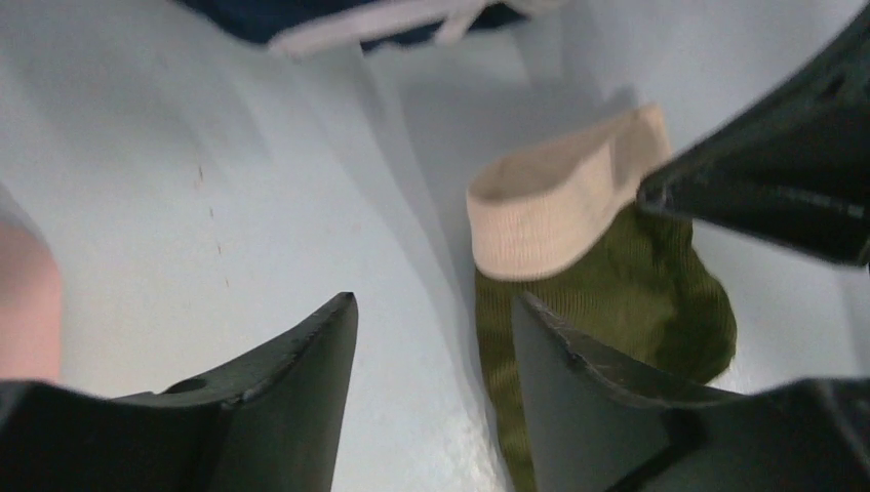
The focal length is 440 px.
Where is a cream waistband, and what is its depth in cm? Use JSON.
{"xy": [548, 195], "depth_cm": 16.9}
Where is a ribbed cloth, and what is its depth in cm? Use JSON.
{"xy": [638, 294], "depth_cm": 23.9}
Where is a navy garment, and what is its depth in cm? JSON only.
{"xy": [240, 21], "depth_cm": 14.8}
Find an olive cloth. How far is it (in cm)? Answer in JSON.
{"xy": [571, 248], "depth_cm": 18.2}
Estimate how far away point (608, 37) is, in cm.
21.5
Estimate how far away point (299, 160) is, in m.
0.185
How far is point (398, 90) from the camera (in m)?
0.190
